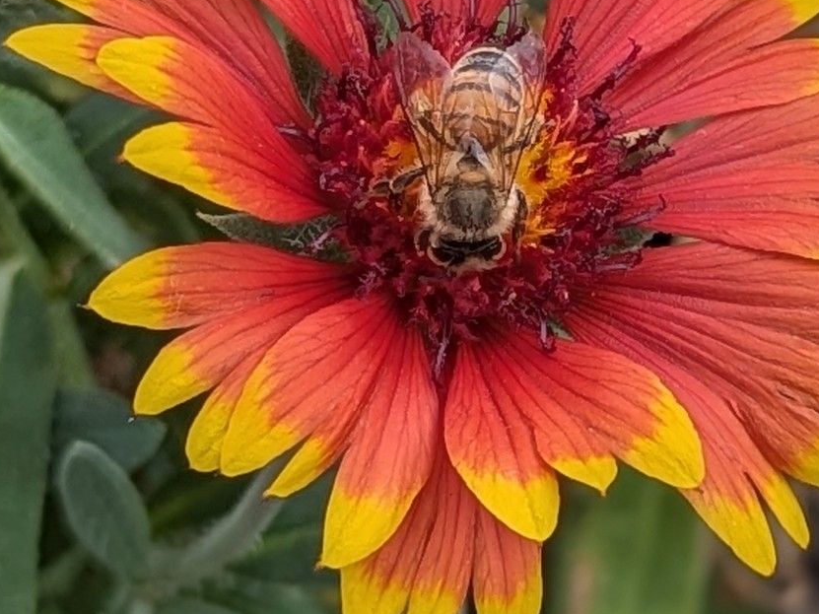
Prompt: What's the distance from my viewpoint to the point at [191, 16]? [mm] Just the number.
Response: 172

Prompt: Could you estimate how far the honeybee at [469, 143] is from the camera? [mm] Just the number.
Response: 175

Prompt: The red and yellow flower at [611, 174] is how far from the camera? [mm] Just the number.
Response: 184

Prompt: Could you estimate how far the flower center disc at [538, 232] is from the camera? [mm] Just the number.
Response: 182

